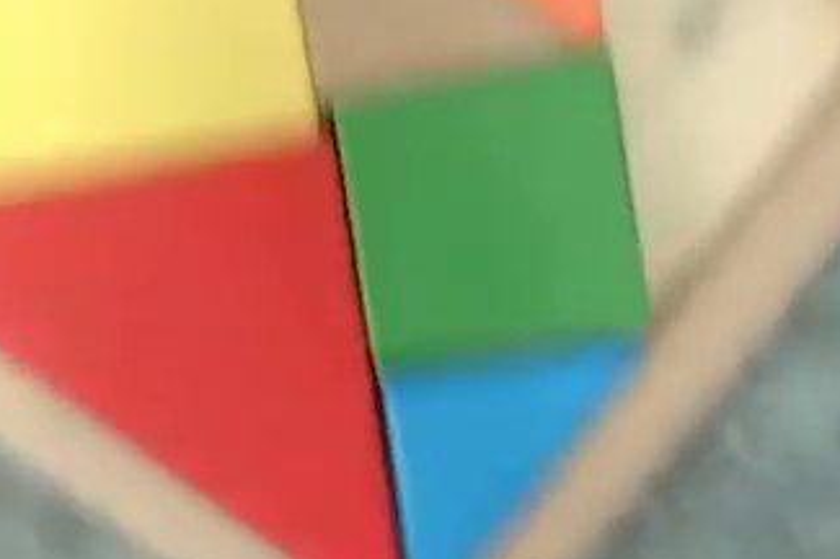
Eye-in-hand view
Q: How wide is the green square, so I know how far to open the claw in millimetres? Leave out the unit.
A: 33
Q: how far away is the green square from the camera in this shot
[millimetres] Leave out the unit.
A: 141
